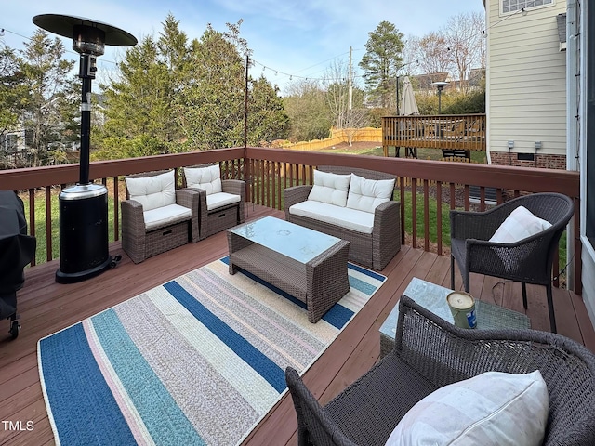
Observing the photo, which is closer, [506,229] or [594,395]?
[594,395]

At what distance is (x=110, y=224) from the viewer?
5.55 meters

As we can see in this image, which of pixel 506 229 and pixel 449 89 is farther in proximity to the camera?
pixel 449 89

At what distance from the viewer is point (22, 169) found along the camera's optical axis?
119 inches

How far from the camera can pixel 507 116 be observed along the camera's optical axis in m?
7.54

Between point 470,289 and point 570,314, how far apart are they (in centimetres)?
67

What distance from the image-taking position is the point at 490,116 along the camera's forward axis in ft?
25.7

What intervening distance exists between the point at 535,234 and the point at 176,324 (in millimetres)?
2506

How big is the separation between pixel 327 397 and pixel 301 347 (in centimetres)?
43

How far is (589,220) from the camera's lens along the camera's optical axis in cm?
236

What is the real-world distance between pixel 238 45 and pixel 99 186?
804 cm

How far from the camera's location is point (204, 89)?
8820 mm

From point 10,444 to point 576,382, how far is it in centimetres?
221

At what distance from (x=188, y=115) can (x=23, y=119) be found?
4.29 m

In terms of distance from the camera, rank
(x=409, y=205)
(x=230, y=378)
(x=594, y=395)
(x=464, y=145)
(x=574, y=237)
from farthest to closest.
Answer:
(x=464, y=145)
(x=409, y=205)
(x=574, y=237)
(x=230, y=378)
(x=594, y=395)

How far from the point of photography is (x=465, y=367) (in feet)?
3.72

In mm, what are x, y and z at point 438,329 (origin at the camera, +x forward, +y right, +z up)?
(1219, 542, -410)

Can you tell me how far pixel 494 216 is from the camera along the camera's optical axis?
261cm

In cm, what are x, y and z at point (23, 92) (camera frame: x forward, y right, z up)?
(838, -725, 346)

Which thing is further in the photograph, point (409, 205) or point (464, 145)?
point (464, 145)

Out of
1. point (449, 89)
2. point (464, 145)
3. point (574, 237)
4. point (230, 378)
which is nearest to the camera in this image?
point (230, 378)

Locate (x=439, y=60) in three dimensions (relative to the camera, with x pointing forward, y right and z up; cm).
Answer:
(1434, 643, 735)

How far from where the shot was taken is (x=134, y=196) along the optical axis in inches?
140
